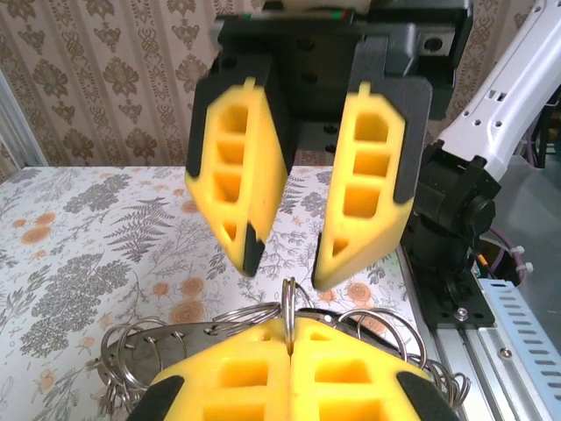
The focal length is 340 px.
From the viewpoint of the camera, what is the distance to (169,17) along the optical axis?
56.8 centimetres

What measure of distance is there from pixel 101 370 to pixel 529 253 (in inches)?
20.53

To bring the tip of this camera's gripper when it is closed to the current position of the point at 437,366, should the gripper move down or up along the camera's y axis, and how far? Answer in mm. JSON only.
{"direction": "down", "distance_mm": 113}

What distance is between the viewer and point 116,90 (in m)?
0.651

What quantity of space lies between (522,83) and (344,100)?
10.80 inches

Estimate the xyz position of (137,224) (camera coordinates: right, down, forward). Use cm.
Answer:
(-22.7, 2.0, 52.9)

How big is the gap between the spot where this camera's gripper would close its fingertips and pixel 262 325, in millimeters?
13

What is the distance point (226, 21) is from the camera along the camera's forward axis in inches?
5.11

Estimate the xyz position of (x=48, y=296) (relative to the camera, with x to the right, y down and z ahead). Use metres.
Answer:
(-0.290, 0.105, 0.417)

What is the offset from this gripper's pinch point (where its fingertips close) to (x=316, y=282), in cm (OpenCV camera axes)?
(0.8, -1.2, 1.3)

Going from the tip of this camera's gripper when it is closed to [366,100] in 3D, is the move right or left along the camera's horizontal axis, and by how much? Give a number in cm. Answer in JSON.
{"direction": "right", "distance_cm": 2.5}

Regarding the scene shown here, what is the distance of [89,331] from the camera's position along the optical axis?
37.4cm

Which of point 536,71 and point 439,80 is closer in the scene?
point 439,80

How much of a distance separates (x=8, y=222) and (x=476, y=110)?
0.678 metres

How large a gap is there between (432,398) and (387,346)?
316 millimetres

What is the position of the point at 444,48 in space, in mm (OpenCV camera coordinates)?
(58, -59, 122)

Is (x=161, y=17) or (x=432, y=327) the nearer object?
(x=432, y=327)

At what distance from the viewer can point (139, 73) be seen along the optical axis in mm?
628

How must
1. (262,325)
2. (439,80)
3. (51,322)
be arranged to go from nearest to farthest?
(262,325)
(439,80)
(51,322)

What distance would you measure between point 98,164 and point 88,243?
327 mm

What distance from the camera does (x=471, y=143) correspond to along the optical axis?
1.079 feet

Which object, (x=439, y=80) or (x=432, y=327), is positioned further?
(x=432, y=327)

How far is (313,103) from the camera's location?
0.146 meters

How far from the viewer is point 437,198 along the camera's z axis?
0.341 meters

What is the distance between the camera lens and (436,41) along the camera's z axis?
12.3cm

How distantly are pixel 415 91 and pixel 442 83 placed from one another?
0.038 meters

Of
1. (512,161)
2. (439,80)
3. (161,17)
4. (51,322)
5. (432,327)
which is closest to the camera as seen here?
(439,80)
